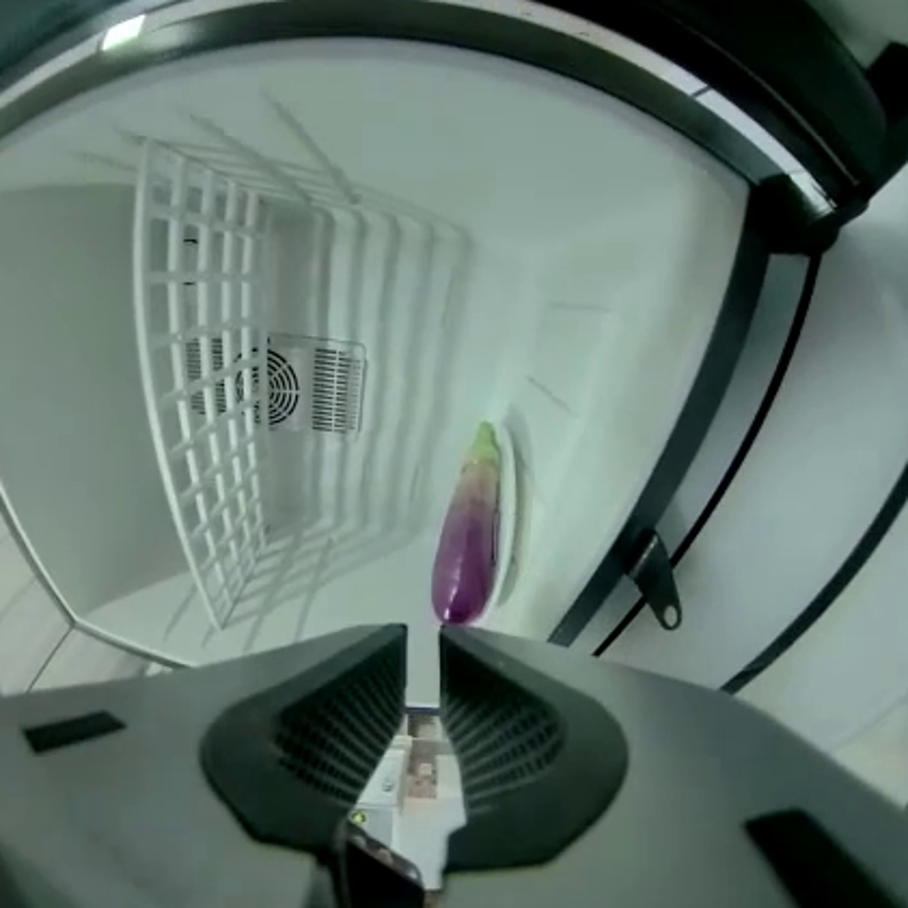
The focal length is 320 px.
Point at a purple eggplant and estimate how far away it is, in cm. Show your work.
Location: (469, 535)
Endpoints: (445, 518), (500, 529)
Apparent span = √((500 − 445)² + (529 − 518)²) = 56 px
Actual span ≈ 5.3 cm
Distance = focal length × actual span ÷ apparent span = 320 × 5.3 ÷ 56 = 30.3 cm
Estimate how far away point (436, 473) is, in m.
0.43
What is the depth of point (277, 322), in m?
0.32
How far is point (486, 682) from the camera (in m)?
0.08
